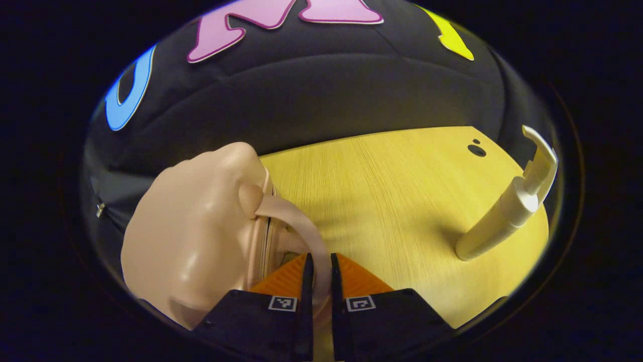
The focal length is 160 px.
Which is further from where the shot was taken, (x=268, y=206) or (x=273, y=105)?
(x=273, y=105)

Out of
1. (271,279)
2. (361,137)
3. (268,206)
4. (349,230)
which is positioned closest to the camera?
(271,279)

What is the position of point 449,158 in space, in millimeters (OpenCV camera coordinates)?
(265, -64, 269)

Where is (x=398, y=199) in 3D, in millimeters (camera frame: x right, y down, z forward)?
(112, 26, 231)

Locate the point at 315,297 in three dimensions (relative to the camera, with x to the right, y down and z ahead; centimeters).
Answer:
(-0.8, 10.2, 9.9)

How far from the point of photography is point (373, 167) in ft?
0.962

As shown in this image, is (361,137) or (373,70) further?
(361,137)

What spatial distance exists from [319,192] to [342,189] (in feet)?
0.127

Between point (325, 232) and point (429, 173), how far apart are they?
0.217m

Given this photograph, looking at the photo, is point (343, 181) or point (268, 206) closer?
point (268, 206)

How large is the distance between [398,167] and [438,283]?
0.234 metres

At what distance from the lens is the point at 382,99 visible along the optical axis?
289 mm

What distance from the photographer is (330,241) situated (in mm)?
205

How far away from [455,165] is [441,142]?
97 millimetres

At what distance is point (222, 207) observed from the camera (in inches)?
4.77

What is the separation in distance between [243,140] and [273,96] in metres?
0.140

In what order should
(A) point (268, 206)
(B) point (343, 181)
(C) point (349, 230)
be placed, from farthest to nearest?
1. (B) point (343, 181)
2. (C) point (349, 230)
3. (A) point (268, 206)

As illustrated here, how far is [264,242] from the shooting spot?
13.9 centimetres

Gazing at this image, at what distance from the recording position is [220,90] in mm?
228

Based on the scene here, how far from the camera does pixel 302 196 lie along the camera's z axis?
0.272 m

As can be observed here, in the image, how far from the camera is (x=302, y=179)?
0.304 meters

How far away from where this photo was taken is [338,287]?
0.272 feet

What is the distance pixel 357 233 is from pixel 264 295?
6.36 inches
